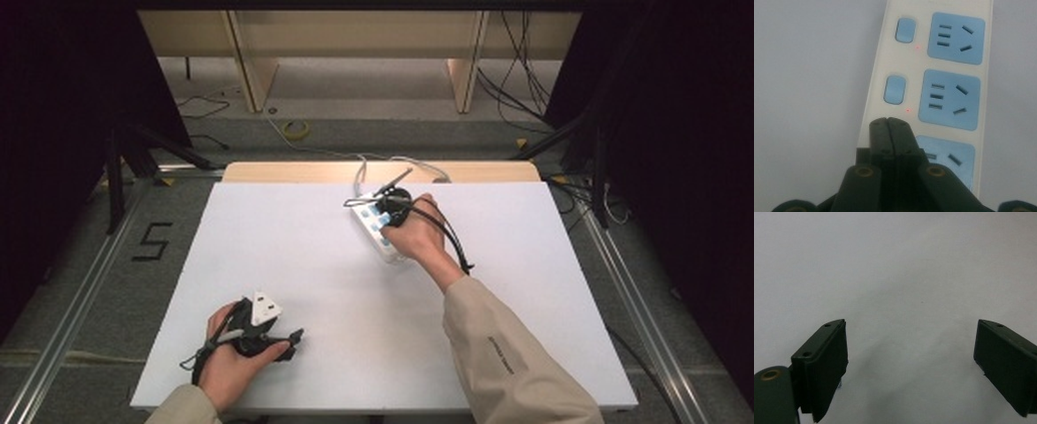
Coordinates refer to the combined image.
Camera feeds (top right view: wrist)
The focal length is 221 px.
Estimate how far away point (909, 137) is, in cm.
8.9
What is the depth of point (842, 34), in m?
0.179
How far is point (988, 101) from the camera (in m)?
0.165
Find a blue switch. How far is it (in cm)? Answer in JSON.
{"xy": [893, 90], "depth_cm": 13.6}
